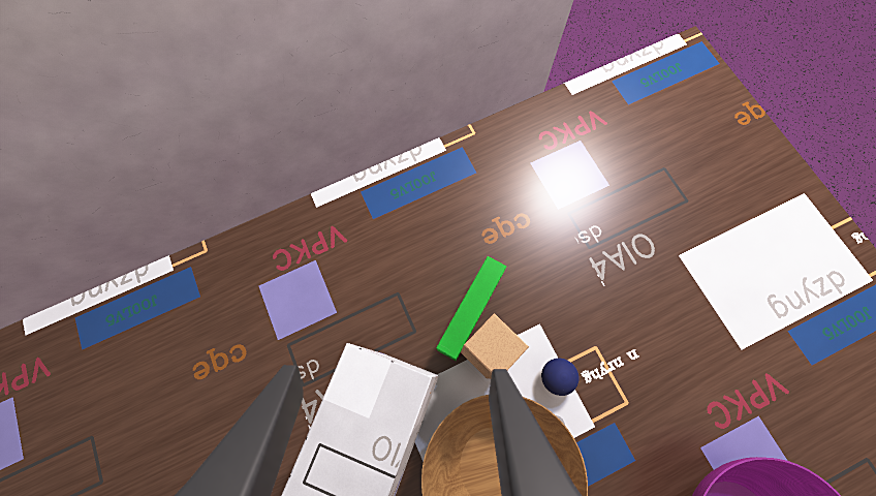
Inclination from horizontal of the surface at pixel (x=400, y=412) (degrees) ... 0
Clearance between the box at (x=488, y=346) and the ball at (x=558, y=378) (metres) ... 0.034
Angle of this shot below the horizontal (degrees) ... 74
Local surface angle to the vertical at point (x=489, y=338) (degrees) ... 90
